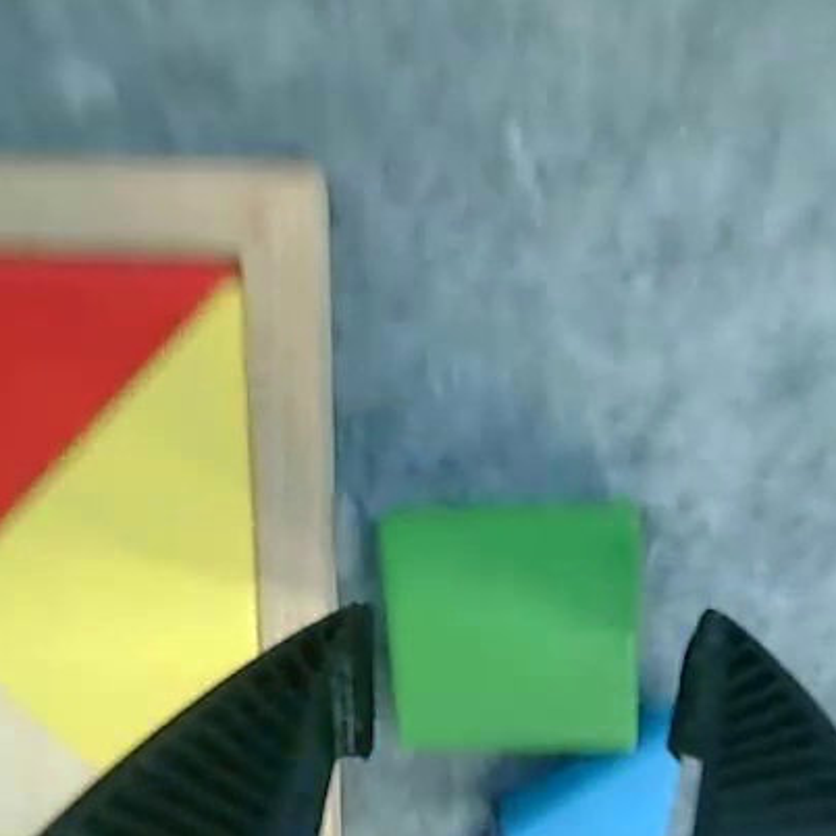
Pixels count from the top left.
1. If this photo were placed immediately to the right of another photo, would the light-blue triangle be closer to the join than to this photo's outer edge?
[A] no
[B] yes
[A]
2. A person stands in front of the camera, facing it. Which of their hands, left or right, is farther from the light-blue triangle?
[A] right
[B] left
[A]
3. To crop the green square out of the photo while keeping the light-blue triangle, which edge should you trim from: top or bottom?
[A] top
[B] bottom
[A]
